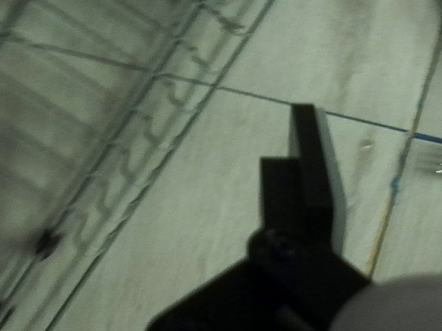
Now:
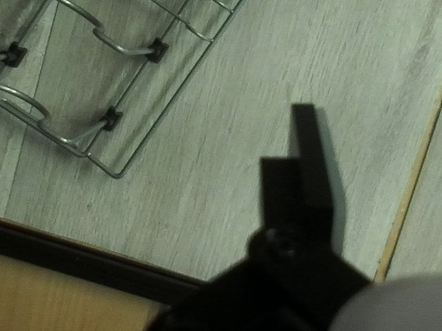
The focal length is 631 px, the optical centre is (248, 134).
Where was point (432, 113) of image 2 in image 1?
hidden
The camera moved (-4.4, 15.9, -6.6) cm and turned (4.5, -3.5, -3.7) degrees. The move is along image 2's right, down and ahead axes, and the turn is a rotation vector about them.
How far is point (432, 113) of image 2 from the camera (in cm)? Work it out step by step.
Match in image 1: hidden, so can't triangulate
Depth by eye ≈ 50.1 cm
